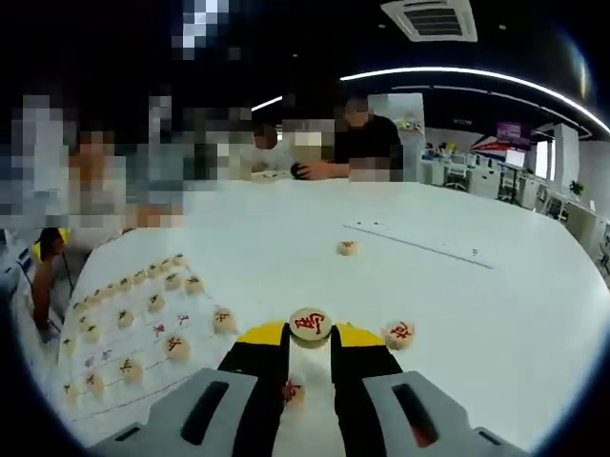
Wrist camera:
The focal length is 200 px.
How far does the camera sit from point (437, 364)? Reply in plain English.
Answer:
Point (437, 364) sits about 4.4 in away.
Point (298, 375) nearer to the lens than point (340, 321)? Return a boolean.
Answer:
True
Quick one: depth of point (236, 323)? Reply in plain English.
Answer:
Point (236, 323) sits about 6.9 in away.
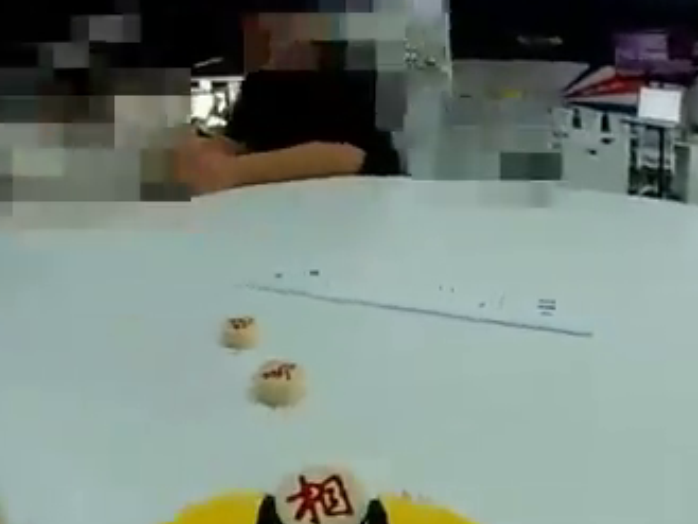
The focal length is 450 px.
How far does the camera sit from point (671, 109)? Reply in plain English.
Answer:
Point (671, 109) sits about 86.3 in away.
Point (32, 508) nearer to the lens than point (41, 323)? Return a boolean.
Answer:
True
Quick one: depth of point (28, 238)? Reply in plain English.
Answer:
Point (28, 238) sits about 27.1 in away.
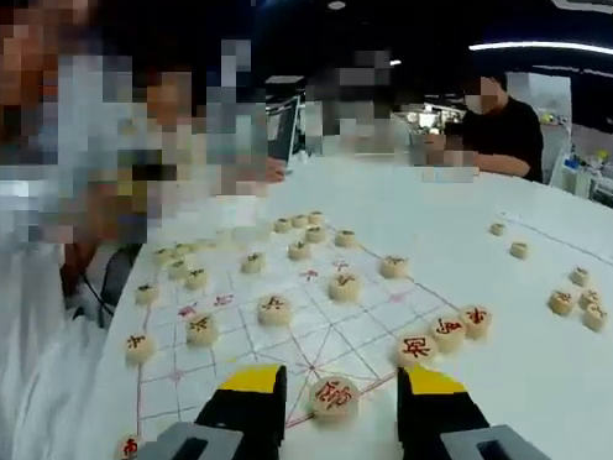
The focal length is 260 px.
How far does the camera sit from point (258, 334)? Reply in plain English.
Answer:
Point (258, 334) sits about 7.1 in away.
Point (410, 329) nearer to the lens than point (415, 230)? Return a boolean.
Answer:
True
Quick one: depth of point (466, 322)? Reply in plain English.
Answer:
Point (466, 322) sits about 5.8 in away.
